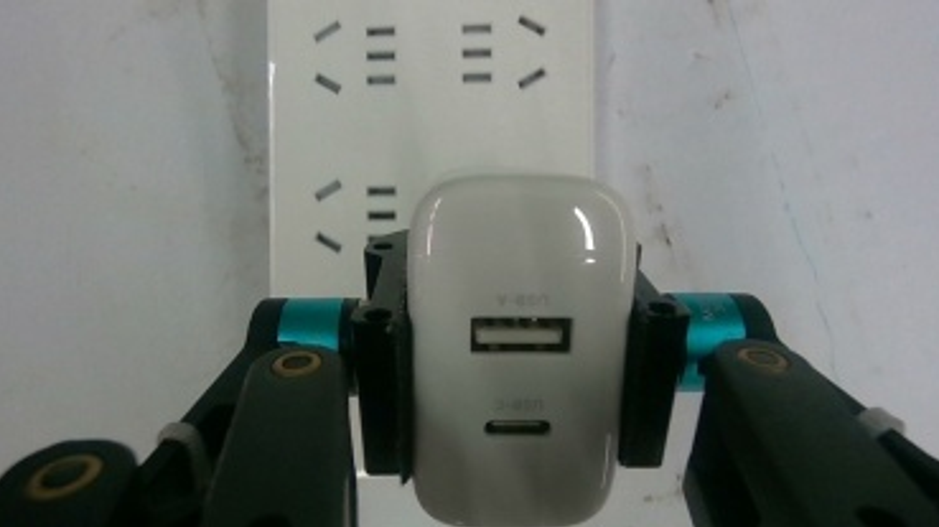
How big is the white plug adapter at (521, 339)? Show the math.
True size ≈ 6.0 cm
Opposite edges: (521, 176), (521, 525)
Apparent size = 525 - 176 = 349 px
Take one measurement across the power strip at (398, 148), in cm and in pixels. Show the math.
True size ≈ 8.4 cm
Opposite edges: (273, 148), (591, 148)
Apparent size = 591 - 273 = 318 px
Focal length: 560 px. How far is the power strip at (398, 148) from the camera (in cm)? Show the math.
Distance = focal length · true size / apparent size = 560 · 8.4 / 318 = 14.8 cm
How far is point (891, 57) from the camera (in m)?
0.166
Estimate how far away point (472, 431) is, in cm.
9.4
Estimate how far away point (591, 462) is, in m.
0.095
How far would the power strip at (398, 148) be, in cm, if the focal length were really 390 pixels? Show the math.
Distance = focal length · true size / apparent size = 390 · 8.4 / 318 = 10.3 cm
